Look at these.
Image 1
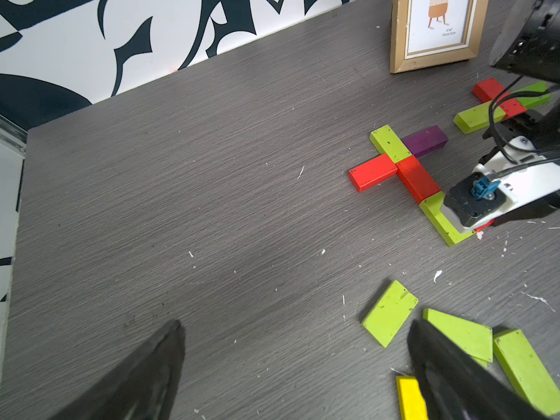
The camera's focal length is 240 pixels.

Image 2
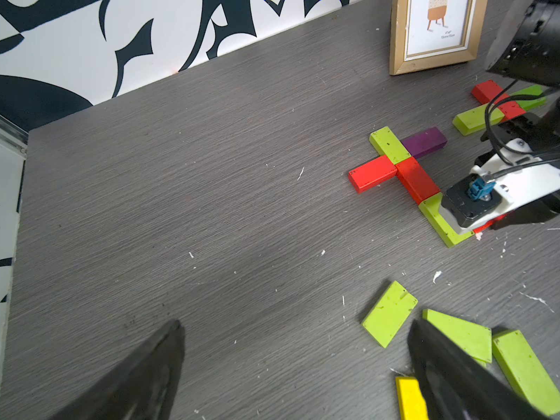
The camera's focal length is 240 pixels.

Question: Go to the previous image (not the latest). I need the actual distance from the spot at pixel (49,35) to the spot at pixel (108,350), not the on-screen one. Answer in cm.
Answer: 50.4

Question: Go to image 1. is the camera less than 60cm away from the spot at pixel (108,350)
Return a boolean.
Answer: true

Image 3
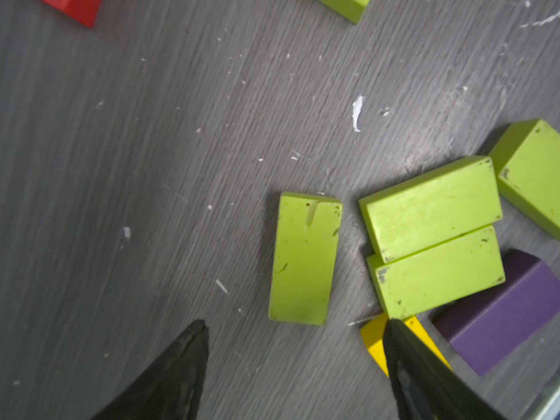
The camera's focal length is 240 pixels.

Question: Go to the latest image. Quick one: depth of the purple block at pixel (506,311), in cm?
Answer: 11.3

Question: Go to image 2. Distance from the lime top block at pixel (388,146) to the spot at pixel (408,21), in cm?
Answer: 19.7

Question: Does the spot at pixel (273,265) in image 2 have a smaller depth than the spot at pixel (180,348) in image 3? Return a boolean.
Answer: false

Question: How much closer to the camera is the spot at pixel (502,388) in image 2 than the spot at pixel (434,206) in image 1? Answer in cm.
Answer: 21.9

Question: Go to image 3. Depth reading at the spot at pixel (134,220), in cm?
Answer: 12.8

